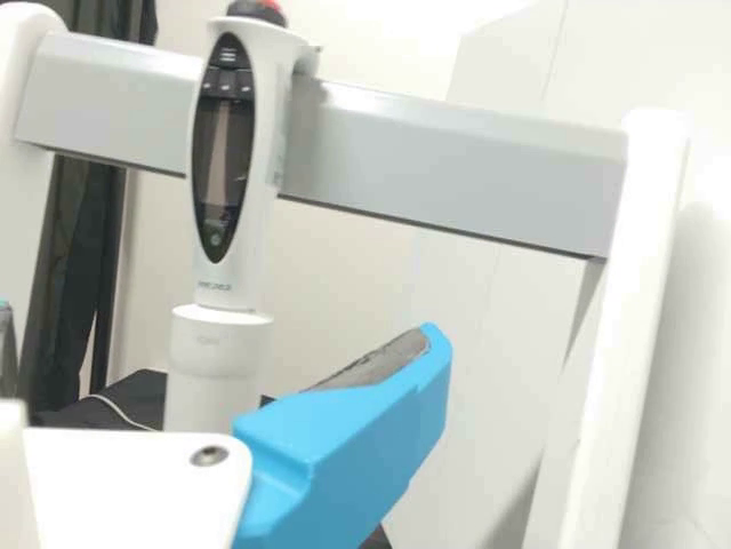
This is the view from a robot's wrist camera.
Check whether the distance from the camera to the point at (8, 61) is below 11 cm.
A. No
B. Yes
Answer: A
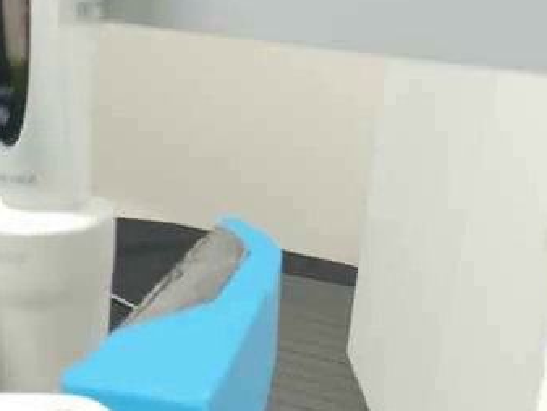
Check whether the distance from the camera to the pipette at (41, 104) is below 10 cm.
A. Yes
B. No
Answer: B
